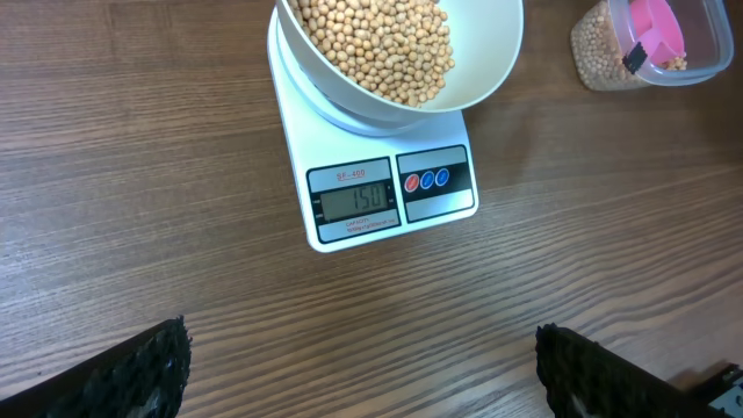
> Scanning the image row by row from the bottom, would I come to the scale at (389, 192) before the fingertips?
Nope
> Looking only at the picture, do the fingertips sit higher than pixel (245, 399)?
Yep
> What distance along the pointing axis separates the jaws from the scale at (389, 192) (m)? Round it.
0.20 m
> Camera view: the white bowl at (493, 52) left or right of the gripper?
Right
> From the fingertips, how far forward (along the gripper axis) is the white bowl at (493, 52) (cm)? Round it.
21 cm
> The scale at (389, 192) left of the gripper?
Nope
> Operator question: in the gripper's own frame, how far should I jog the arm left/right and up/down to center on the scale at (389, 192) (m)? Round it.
Right by 0.01 m and down by 0.05 m
